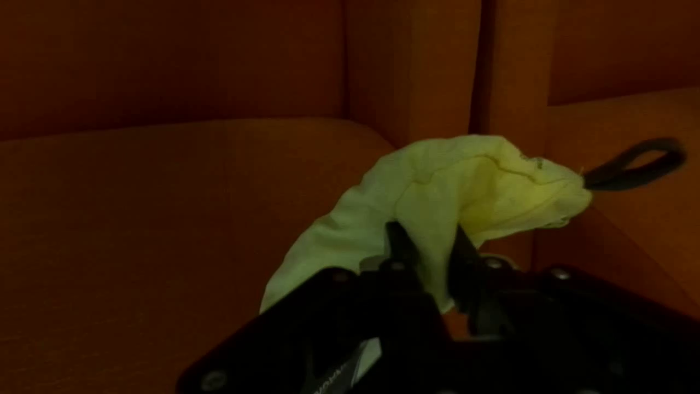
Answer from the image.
| pixel (447,207) ↔ pixel (266,72) distance (mm) | 450 |
| deeper of pixel (363,215) and pixel (120,286) | pixel (120,286) |
| more remote of pixel (447,207) and pixel (461,21) | pixel (461,21) |
| pixel (170,246) depth (mm) | 293 |
